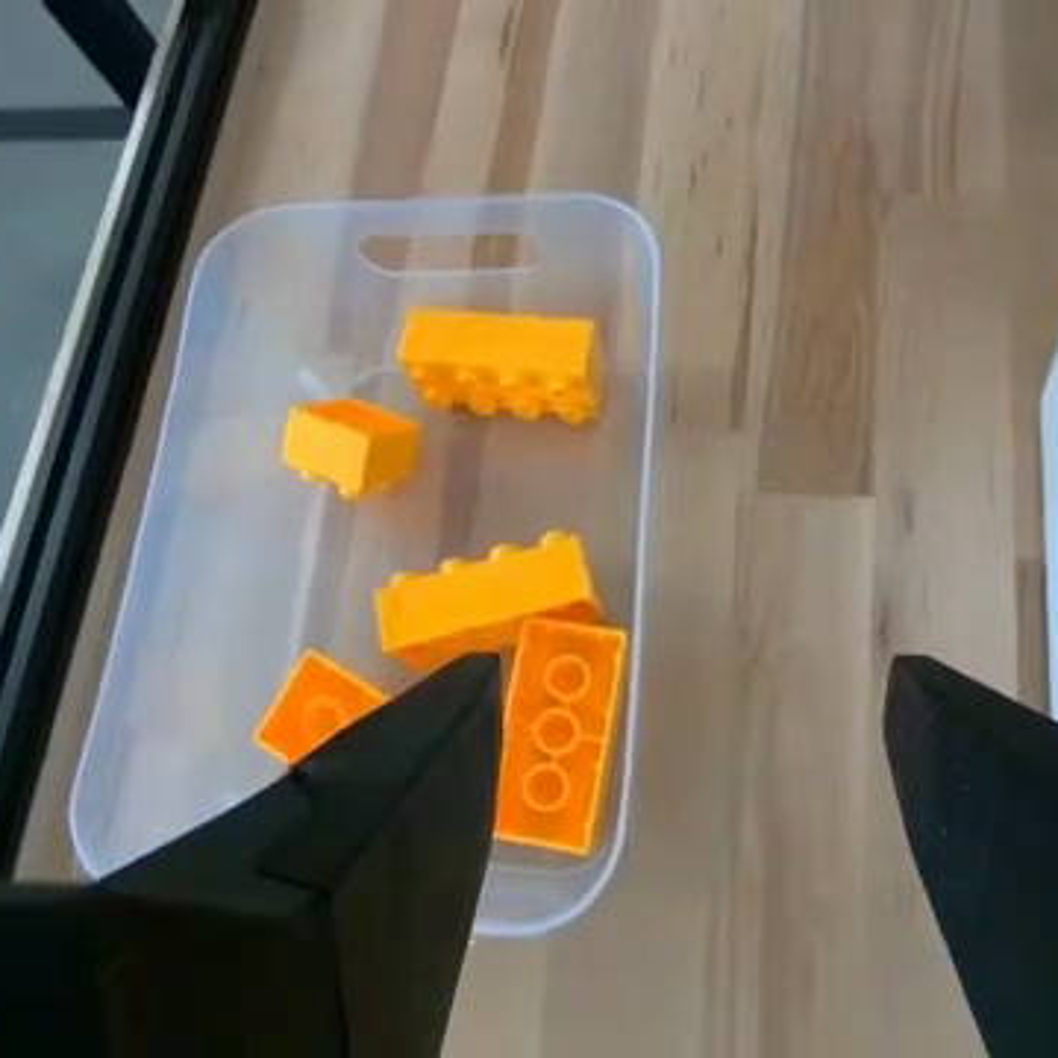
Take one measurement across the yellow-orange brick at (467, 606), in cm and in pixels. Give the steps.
Actual size ~ 6.6 cm
Edge pixels: (379, 631), (588, 572)
Apparent size = sqrt((588 - 379)**2 + (631 - 572)**2) = 217 px
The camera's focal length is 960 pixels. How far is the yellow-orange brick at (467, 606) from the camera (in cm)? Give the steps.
Distance from the camera = focal length * actual size / apparent size = 960 * 6.6 / 217 = 29.2 cm
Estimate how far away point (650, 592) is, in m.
0.32
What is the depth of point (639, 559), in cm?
31.4
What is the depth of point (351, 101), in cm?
39.9
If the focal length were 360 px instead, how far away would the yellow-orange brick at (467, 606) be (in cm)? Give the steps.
Distance from the camera = focal length * actual size / apparent size = 360 * 6.6 / 217 = 10.9 cm
